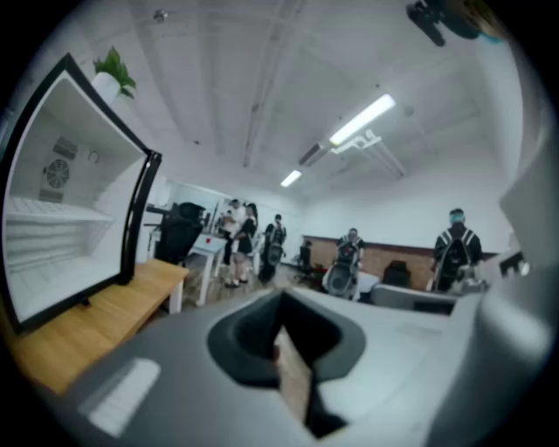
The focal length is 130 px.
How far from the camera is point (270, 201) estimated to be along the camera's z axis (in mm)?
4883

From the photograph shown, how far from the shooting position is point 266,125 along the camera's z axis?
257.5 centimetres

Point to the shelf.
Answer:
(52, 213)

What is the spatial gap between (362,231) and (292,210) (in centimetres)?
289.7

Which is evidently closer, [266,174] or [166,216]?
[166,216]

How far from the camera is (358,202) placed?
3106 millimetres

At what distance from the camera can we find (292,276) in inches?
139.24

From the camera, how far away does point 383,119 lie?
1.505 m

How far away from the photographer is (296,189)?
5.274m

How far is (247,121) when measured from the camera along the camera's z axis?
2485 mm

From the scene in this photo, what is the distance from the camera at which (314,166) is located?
3.522m

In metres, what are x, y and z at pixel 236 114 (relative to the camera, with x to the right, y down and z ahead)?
(-1.034, -2.457, 2.424)

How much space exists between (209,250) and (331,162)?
333.7 centimetres

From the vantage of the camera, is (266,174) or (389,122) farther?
(266,174)

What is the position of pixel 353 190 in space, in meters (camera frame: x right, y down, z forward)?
(1.997, -0.880, 3.360)

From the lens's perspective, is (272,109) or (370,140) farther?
(272,109)

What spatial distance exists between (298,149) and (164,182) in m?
4.456

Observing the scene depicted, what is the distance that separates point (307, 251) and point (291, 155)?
8.816 feet
